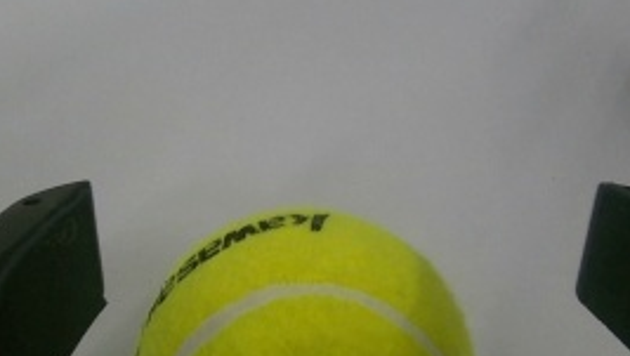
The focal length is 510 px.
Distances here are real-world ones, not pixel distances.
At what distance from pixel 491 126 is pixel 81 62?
0.506 feet

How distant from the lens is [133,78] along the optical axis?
0.172m

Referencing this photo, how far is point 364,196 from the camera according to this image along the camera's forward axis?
0.568 ft

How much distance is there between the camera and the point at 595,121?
225 millimetres

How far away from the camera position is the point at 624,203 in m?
0.090

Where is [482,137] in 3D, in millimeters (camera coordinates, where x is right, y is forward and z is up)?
(64, 202, 15)

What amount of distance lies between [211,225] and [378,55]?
0.102 meters

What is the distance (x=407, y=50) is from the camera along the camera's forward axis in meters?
0.216

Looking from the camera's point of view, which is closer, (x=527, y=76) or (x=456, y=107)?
(x=456, y=107)

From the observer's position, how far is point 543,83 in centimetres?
22.9

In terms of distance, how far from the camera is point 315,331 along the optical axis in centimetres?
7.7

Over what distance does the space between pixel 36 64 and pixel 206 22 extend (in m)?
0.062

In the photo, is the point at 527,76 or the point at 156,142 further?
the point at 527,76

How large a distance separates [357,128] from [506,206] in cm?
6.0

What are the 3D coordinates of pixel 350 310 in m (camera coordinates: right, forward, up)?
(0.005, 0.080, -0.021)

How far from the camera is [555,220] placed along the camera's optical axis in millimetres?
191

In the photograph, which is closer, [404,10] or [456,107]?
[456,107]
